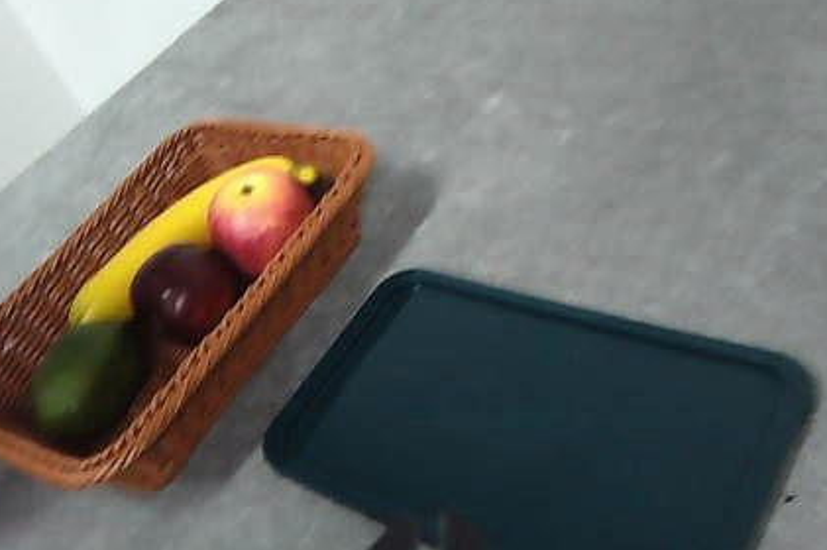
Prompt: From the camera's view, compared with the banana, is the red apple-like fruit at column 258, row 207 right or left?
Response: Right

Prompt: On screen, must the banana move down or up to reach the red apple-like fruit at column 258, row 207?
Response: Up

Prompt: In the picture, would the dark tray at column 615, row 450 be moved right or left to get to the red apple-like fruit at column 258, row 207?
Response: Left

Prompt: Looking through the camera, how would the red apple-like fruit at column 258, row 207 have to move, left/right, up/down and forward/back, to end up at the avocado at column 91, row 374? [cm]
Response: 9.1 centimetres to the left / 10.3 centimetres down / 3.5 centimetres back

Prompt: I'm curious, is the red apple-like fruit at column 258, row 207 narrower than 3.3 centimetres?
Response: No

Prompt: If someone slid the dark tray at column 615, row 450 over to the banana, would it travel up or down in the frame?
Response: Up

